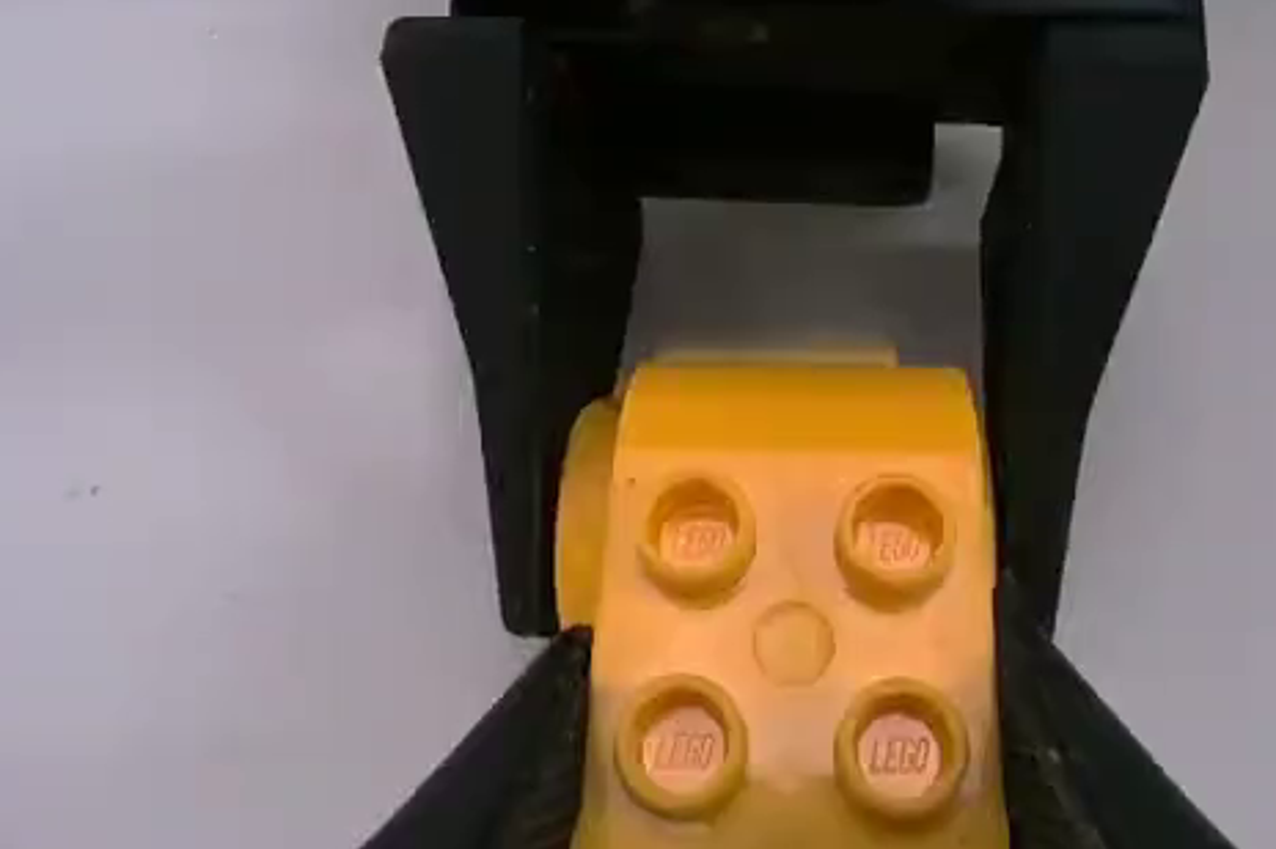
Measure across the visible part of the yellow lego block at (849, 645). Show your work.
Actual size ≈ 3.1 cm
Opposite edges: (595, 648), (994, 644)
Apparent size = √((994 - 595)² + (648 - 644)²) = 399 px
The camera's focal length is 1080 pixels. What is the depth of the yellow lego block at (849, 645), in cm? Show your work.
Depth = focal length × actual size / apparent size = 1080 × 3.1 / 399 = 8.4 cm
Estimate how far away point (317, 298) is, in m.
0.20
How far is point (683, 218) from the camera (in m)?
0.21
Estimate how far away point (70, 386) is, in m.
0.18
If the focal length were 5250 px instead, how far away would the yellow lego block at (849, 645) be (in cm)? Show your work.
Depth = focal length × actual size / apparent size = 5250 × 3.1 / 399 = 40.8 cm
